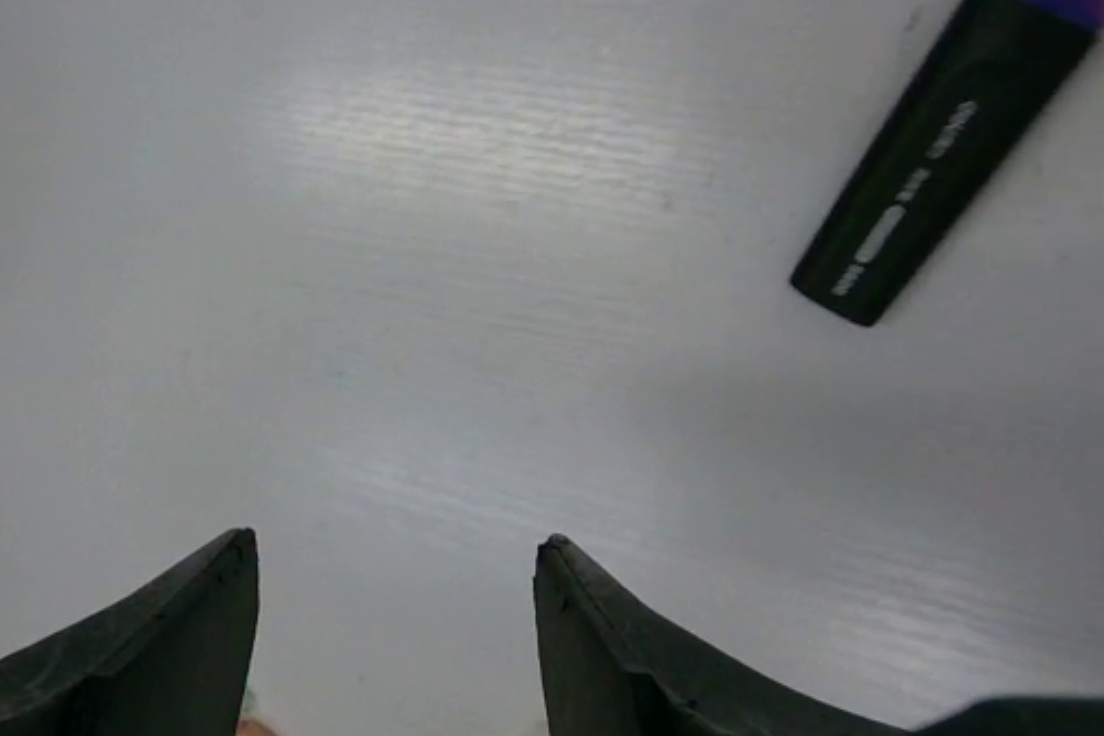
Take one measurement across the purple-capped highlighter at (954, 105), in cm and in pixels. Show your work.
True span ~ 2.6 cm
Opposite edges: (913, 76), (1012, 147)
Apparent span = sqrt((1012 - 913)**2 + (147 - 76)**2) = 122 px
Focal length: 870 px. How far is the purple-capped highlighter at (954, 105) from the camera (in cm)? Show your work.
Depth = focal length * true span / apparent span = 870 * 2.6 / 122 = 18.5 cm
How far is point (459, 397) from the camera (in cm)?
27.7
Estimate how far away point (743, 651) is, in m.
0.261
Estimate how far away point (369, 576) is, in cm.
31.6
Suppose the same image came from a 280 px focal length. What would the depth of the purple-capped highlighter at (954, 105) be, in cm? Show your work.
Depth = focal length * true span / apparent span = 280 * 2.6 / 122 = 6.0 cm
